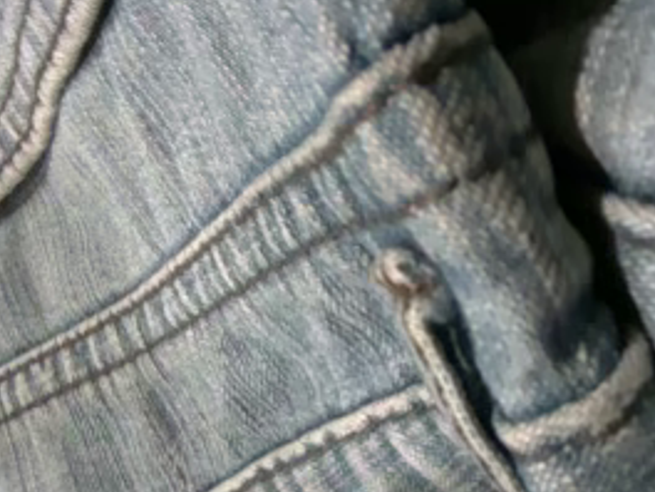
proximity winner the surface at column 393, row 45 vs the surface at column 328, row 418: the surface at column 393, row 45
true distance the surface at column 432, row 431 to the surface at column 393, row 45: 4.6 centimetres
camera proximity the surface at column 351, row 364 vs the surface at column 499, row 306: the surface at column 499, row 306
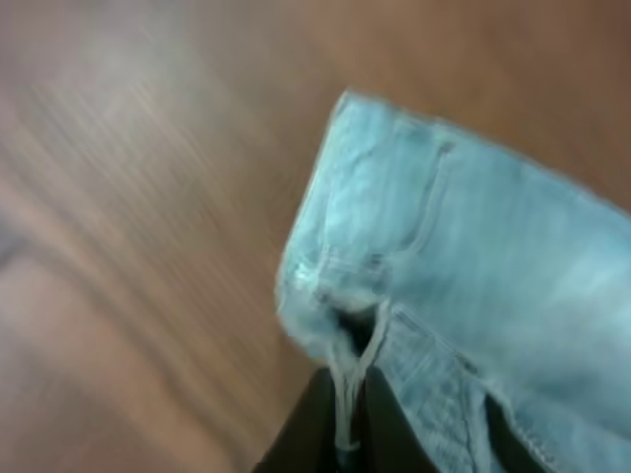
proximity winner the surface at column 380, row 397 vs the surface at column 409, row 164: the surface at column 380, row 397
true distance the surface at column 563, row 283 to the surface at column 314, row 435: 38.8 centimetres
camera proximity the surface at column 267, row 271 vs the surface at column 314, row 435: the surface at column 314, row 435
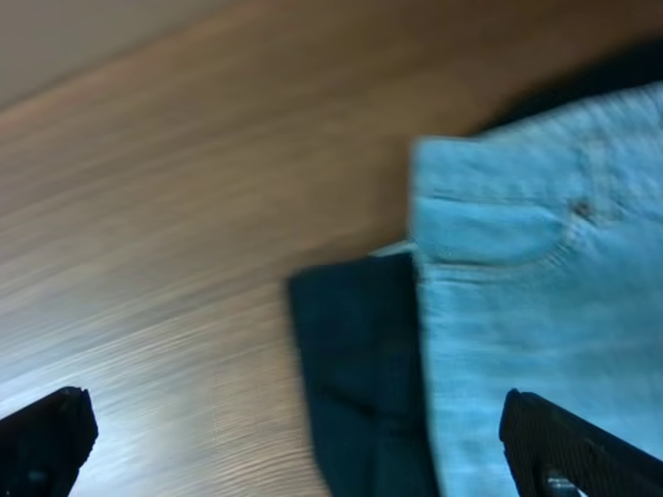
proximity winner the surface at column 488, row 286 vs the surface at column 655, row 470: the surface at column 655, row 470
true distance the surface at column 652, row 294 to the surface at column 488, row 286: 8.8 centimetres
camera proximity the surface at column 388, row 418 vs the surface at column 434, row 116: the surface at column 388, row 418
